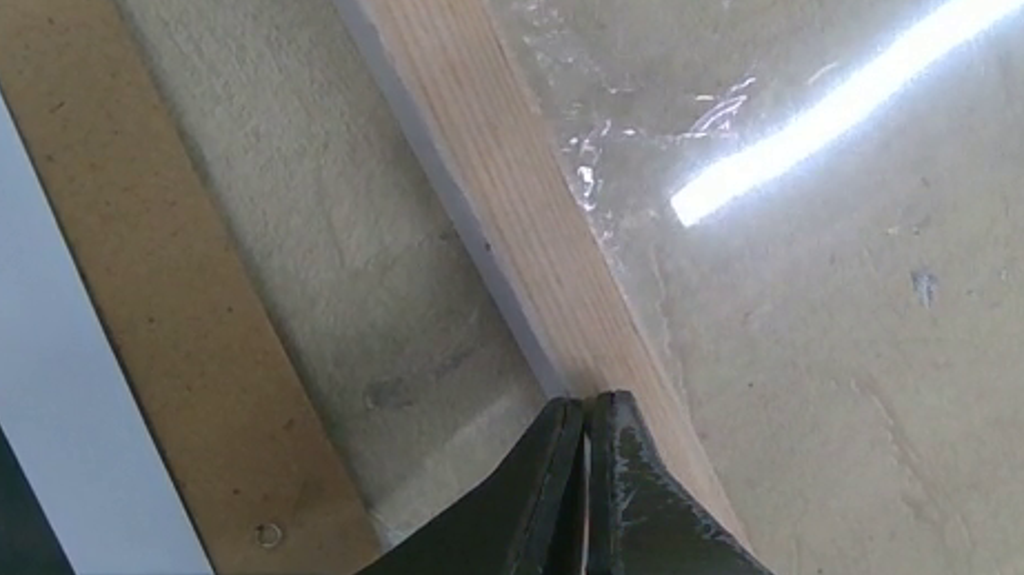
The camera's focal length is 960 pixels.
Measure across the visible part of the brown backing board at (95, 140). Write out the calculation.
True span ≈ 1.8 cm
Edge pixels: (35, 170), (165, 107)
Span in the image = √((165 − 35)² + (170 − 107)²) = 144 px
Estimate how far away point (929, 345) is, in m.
0.20
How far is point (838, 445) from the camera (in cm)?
19.8
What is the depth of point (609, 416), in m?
0.13
